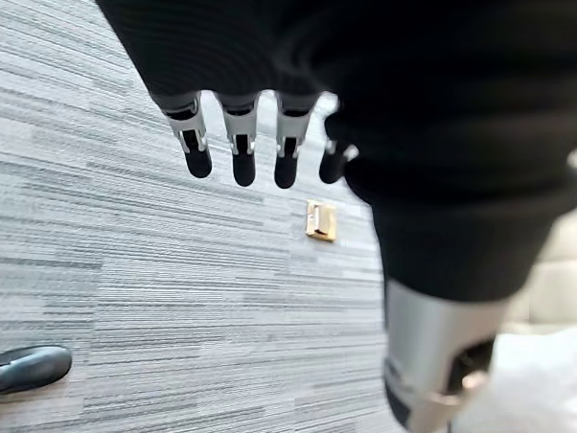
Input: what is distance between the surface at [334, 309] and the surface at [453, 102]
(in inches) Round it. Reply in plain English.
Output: It's about 32 in.
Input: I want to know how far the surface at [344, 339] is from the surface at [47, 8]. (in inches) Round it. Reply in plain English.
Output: Roughly 39 in in a straight line.
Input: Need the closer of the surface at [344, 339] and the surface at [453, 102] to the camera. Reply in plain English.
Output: The surface at [453, 102].
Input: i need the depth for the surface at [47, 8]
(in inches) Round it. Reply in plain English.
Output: Maybe 24 in.
